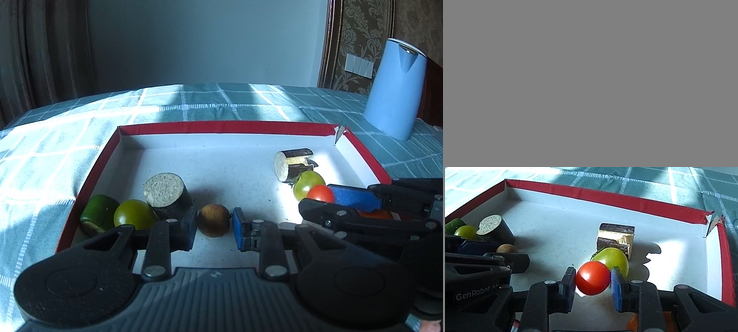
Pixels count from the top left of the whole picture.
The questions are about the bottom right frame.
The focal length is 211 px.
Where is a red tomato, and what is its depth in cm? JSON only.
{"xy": [593, 278], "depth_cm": 13.2}
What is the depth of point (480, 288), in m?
0.10
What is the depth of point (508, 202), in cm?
31.7
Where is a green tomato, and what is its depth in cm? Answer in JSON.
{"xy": [613, 260], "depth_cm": 17.3}
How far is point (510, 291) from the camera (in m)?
0.08
